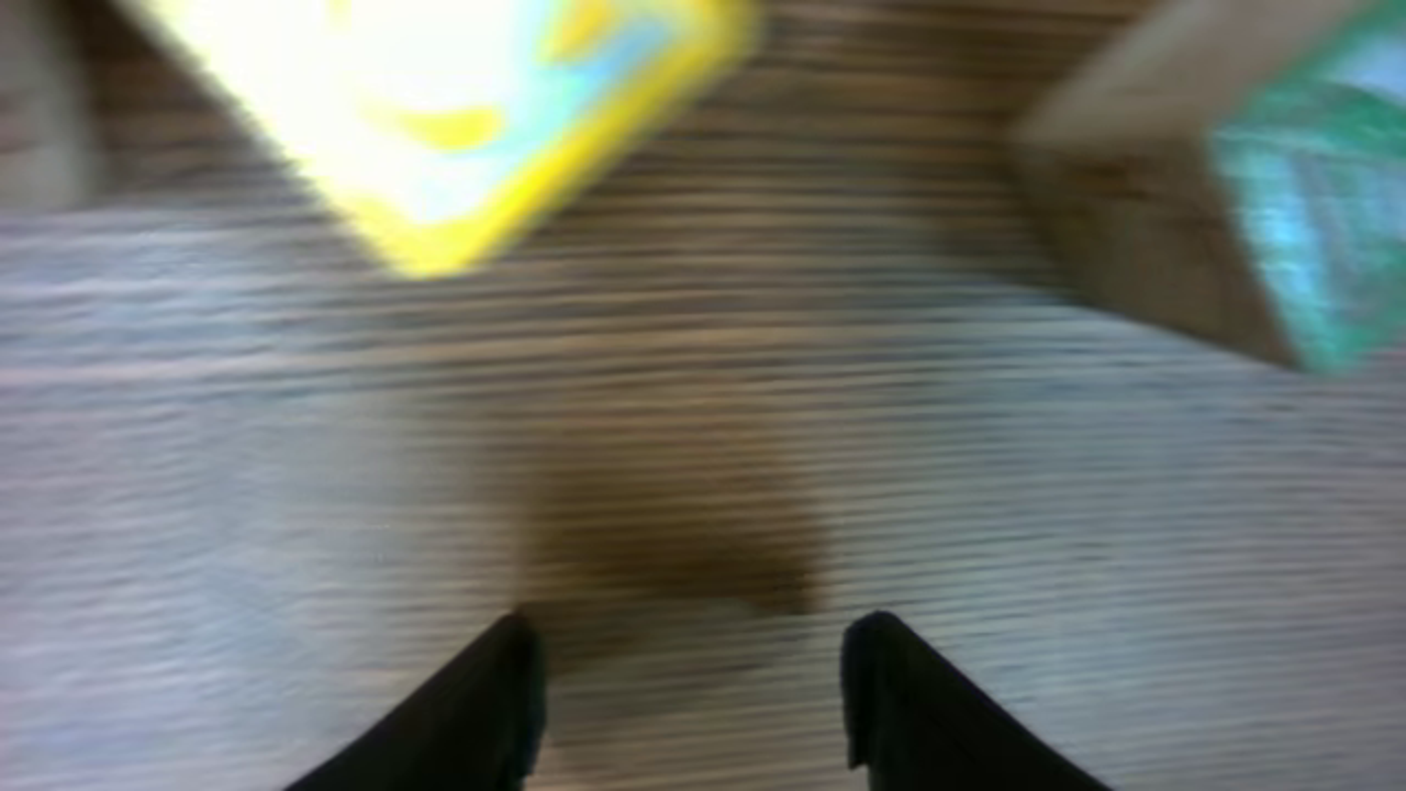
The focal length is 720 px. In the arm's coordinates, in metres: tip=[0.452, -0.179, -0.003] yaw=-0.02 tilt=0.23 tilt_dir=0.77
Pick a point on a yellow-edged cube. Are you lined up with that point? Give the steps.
Yellow-edged cube: at (440, 110)
Going straight down, the gripper lands at: (692, 623)
Error right in the picture ≈ -0.022 m
Error up in the picture ≈ 0.065 m
Picture right, in the arm's axes = (cos(yaw), sin(yaw)) = (cos(-0.02), sin(-0.02)) = (1.000, -0.020)
Picture up, in the arm's axes = (-sin(yaw), cos(yaw)) = (0.020, 1.000)
Move = error right × picture right + error up × picture up = -0.022 × (1.000, -0.020) + 0.065 × (0.020, 1.000) = (-0.021, 0.065) m
New position = tip + move = (0.452, -0.179) + (-0.021, 0.065) = (0.431, -0.114) m
Distance to move = √((-0.021)² + 0.065²) = 0.068 m
Lined up (within 0.02 m)? 0.068 ≥ 0.02, so no
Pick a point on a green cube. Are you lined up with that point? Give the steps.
Green cube: at (1297, 198)
Going straight down, the gripper lands at: (692, 623)
Error right in the picture ≈ 0.050 m
Error up in the picture ≈ 0.059 m
Picture right, in the arm's axes = (cos(yaw), sin(yaw)) = (cos(-0.02), sin(-0.02)) = (1.000, -0.020)
Picture up, in the arm's axes = (-sin(yaw), cos(yaw)) = (0.020, 1.000)
Move = error right × picture right + error up × picture up = 0.050 × (1.000, -0.020) + 0.059 × (0.020, 1.000) = (0.051, 0.058) m
New position = tip + move = (0.452, -0.179) + (0.051, 0.058) = (0.503, -0.121) m
Distance to move = √(0.051² + 0.058²) = 0.077 m
Lined up (within 0.02 m)? 0.077 ≥ 0.02, so no
